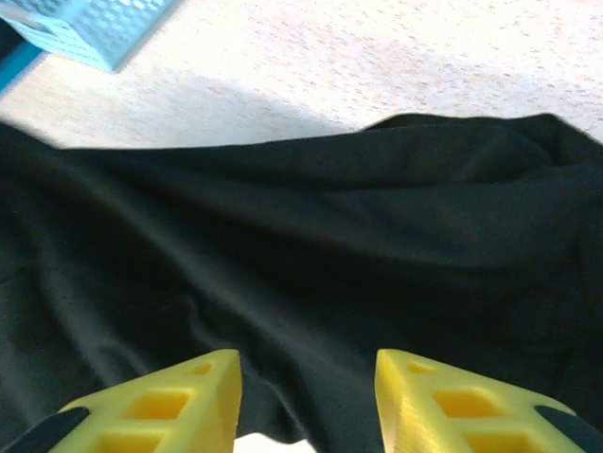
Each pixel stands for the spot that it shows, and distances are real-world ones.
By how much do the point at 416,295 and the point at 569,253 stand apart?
106 mm

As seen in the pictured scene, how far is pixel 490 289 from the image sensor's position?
0.767 ft

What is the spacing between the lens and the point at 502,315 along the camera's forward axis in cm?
24.1

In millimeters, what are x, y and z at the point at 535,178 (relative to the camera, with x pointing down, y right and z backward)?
(-30, 149, -234)

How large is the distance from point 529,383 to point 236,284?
7.46 inches

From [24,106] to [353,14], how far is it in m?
0.46

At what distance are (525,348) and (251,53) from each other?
0.42 m

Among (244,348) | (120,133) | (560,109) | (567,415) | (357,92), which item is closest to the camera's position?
(567,415)

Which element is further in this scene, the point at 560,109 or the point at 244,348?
the point at 560,109

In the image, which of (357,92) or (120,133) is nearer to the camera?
(357,92)

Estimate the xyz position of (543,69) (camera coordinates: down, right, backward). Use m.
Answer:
(-0.150, 0.232, -0.352)

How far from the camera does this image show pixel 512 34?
0.38 meters

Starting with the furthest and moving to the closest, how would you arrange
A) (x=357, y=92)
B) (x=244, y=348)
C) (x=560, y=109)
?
1. (x=357, y=92)
2. (x=560, y=109)
3. (x=244, y=348)

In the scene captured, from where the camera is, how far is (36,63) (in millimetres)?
554

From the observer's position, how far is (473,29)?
1.290 feet

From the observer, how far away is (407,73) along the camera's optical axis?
15.23 inches

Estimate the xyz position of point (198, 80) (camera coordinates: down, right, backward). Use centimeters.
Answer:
(-18.0, -12.7, -45.5)

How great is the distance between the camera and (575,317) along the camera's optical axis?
0.778 feet

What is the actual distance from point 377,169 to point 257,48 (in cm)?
28.3

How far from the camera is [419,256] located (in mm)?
224

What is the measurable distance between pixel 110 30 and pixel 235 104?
204 mm

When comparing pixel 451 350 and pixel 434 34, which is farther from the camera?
pixel 434 34

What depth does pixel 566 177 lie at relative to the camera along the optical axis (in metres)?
0.23
